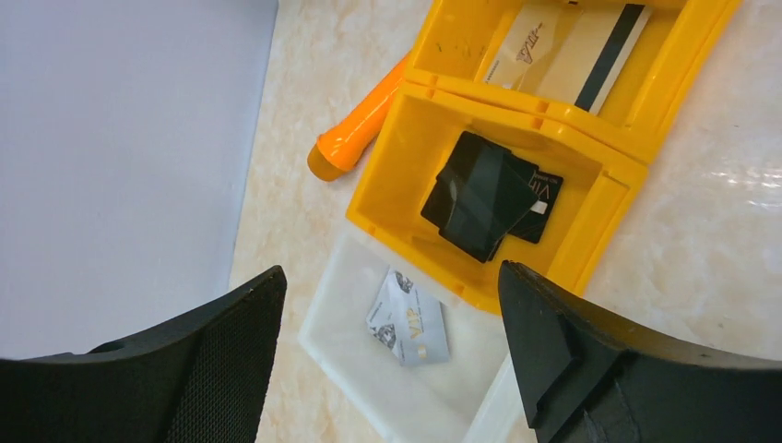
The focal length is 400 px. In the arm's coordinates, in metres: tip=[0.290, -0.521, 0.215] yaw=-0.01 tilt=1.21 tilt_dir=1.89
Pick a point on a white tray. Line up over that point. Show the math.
White tray: at (342, 342)
Going straight down, the gripper lands at: (564, 291)
Offset right in the image ~ -0.184 m
Offset up in the image ~ -0.042 m
Image right, in the arm's axes = (cos(yaw), sin(yaw)) = (cos(-0.01), sin(-0.01)) = (1.000, -0.010)
Image up, in the arm's axes = (-sin(yaw), cos(yaw)) = (0.010, 1.000)
Move = offset right * image right + offset up * image up = -0.184 * (1.000, -0.010) + (-0.042) * (0.010, 1.000) = (-0.184, -0.040) m
New position = tip + move = (0.290, -0.521) + (-0.184, -0.040) = (0.106, -0.561) m
Distance to move = sqrt((-0.184)**2 + (-0.040)**2) = 0.188 m
Lined up to begin with (within 0.02 m)? 0.188 >= 0.02, so no
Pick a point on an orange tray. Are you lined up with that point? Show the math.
Orange tray: at (380, 176)
Going straight down, the gripper lands at: (564, 291)
Offset right in the image ~ -0.116 m
Offset up in the image ~ 0.094 m
Image right, in the arm's axes = (cos(yaw), sin(yaw)) = (cos(-0.01), sin(-0.01)) = (1.000, -0.010)
Image up, in the arm's axes = (-sin(yaw), cos(yaw)) = (0.010, 1.000)
Move = offset right * image right + offset up * image up = -0.116 * (1.000, -0.010) + 0.094 * (0.010, 1.000) = (-0.115, 0.095) m
New position = tip + move = (0.290, -0.521) + (-0.115, 0.095) = (0.175, -0.426) m
Distance to move = sqrt((-0.115)**2 + 0.095**2) = 0.149 m
Lined up (within 0.02 m)? 0.149 >= 0.02, so no
